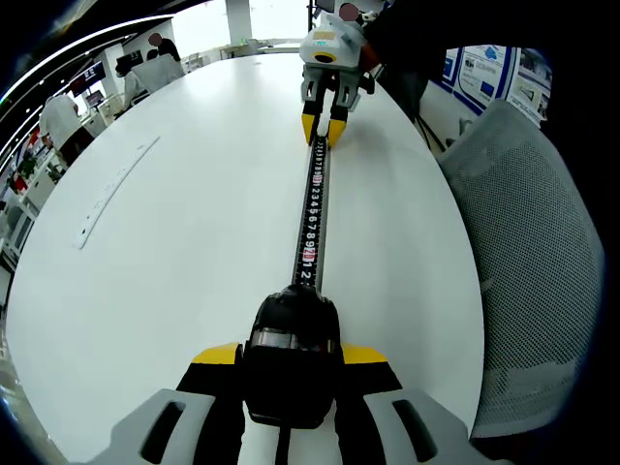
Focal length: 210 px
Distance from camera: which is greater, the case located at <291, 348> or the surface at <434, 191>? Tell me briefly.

The surface at <434, 191>.

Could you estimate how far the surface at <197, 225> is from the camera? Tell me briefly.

Looks like 21.7 cm.

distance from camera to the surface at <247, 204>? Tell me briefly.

Around 22.9 cm.

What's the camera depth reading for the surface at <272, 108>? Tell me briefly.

Somewhere near 37.6 cm.

